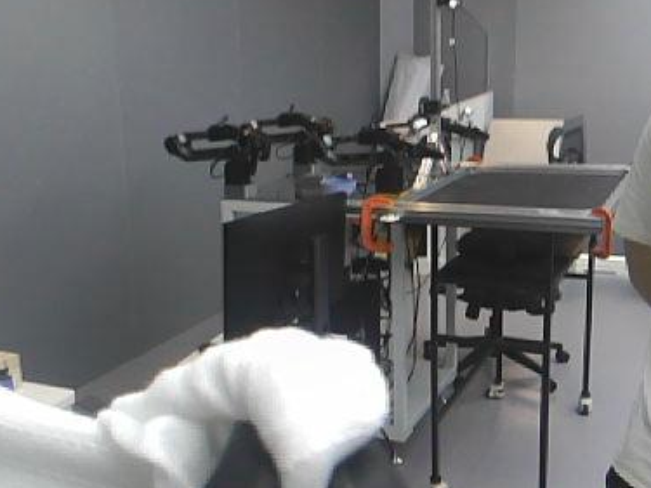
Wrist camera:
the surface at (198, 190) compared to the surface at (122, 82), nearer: The surface at (122, 82)
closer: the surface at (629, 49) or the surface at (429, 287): The surface at (429, 287)
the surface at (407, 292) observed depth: 9.7 feet
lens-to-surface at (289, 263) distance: 7.8 feet
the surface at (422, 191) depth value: 9.5 feet
